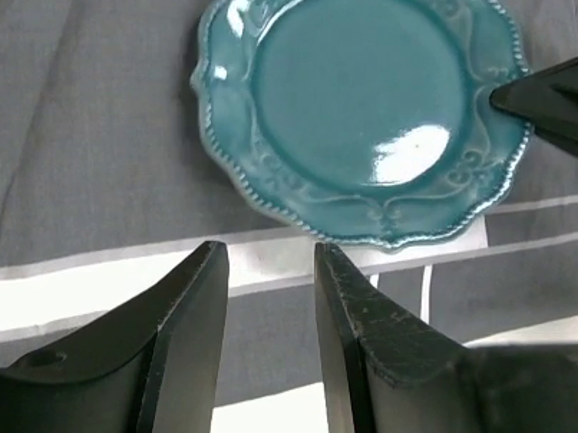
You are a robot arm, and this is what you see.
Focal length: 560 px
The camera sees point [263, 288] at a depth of 347 millimeters.
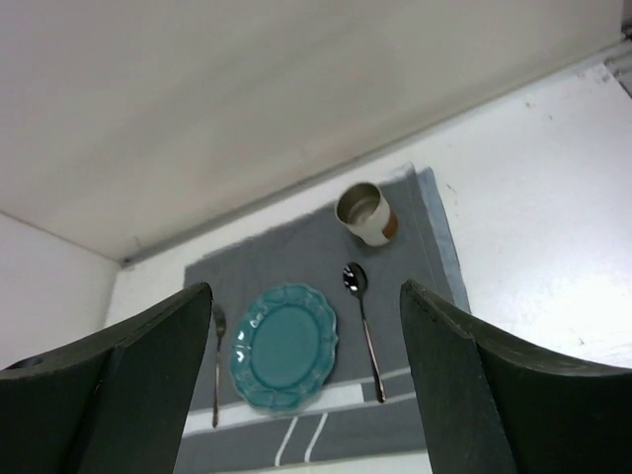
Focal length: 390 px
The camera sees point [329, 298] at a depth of 627 millimeters.
